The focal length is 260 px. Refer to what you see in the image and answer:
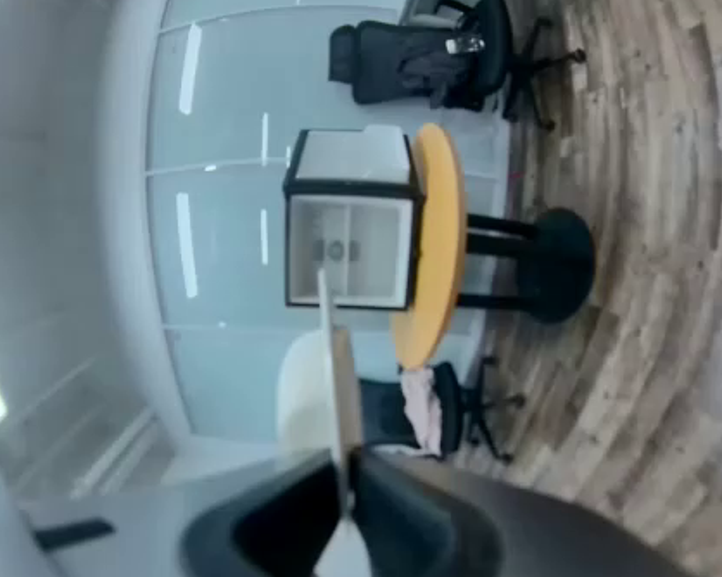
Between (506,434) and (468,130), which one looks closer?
(506,434)

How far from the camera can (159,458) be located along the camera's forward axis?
167.7cm

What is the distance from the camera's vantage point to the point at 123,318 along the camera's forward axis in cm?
154.6

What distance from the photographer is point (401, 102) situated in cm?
135.6

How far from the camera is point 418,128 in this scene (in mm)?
1400

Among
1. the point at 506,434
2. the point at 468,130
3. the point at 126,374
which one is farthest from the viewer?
the point at 126,374

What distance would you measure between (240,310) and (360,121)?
1.339m

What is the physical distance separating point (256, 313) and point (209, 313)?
1.114ft

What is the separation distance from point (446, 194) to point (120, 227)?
203.8 centimetres

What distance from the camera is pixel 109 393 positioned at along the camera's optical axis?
1.629 m

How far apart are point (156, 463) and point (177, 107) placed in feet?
9.275

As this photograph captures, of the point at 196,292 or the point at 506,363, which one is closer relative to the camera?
the point at 506,363

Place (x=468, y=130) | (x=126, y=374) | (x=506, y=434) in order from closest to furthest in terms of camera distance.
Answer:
(x=506, y=434)
(x=468, y=130)
(x=126, y=374)

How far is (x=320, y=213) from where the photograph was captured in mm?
1044

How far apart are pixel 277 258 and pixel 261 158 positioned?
1.937 feet

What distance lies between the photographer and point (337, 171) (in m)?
0.832

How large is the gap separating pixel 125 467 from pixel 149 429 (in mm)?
407

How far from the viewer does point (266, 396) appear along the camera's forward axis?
5.726ft

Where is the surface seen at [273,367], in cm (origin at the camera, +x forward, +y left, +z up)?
(168.8, 60.7, -54.0)

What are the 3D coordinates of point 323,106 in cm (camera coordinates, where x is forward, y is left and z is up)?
(133.3, 19.2, 102.9)

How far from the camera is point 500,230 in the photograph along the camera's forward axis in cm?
121.2

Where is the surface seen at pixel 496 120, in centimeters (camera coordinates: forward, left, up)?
(144.0, -84.9, 107.2)
